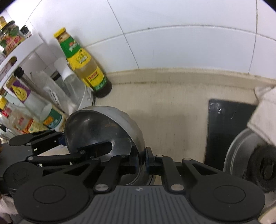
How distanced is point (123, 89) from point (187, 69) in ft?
0.694

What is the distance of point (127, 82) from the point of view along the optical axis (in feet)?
1.355

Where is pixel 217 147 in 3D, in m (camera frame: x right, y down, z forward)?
(0.157, 0.057, 0.220)

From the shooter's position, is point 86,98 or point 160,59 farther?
point 86,98

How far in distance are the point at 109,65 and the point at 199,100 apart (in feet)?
0.966

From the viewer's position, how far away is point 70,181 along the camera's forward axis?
56mm

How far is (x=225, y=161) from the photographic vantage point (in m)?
0.196

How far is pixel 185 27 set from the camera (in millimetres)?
212

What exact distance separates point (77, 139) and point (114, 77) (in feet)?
1.009

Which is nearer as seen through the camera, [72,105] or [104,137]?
[104,137]

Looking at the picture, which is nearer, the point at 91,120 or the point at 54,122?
the point at 91,120

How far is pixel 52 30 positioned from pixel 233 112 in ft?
1.916

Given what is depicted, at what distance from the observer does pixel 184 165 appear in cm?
8.3

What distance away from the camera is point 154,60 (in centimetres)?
32.7

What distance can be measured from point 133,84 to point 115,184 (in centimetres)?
37.4

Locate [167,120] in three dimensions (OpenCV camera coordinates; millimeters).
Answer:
(67, 2, 298)

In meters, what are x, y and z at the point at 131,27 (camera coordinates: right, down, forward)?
(-0.019, -0.222, 0.249)

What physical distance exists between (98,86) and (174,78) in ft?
0.751

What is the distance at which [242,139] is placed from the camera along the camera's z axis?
0.655 ft

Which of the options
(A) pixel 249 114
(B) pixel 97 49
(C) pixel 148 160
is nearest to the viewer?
(C) pixel 148 160

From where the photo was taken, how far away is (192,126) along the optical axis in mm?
269

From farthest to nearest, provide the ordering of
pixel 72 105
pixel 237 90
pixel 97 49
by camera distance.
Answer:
pixel 72 105 > pixel 97 49 > pixel 237 90

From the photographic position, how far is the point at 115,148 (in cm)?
16.3
